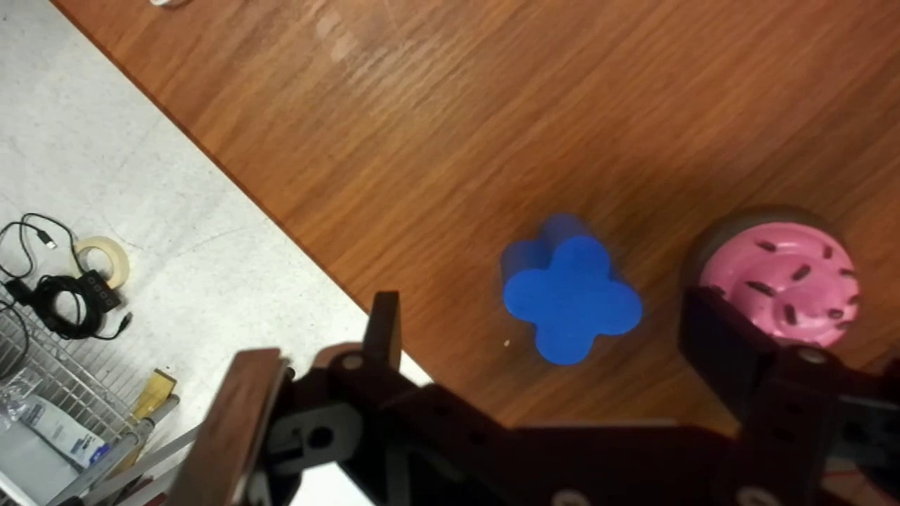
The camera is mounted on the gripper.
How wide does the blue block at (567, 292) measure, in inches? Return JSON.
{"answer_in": 1.3}

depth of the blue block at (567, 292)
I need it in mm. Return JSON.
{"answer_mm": 159}

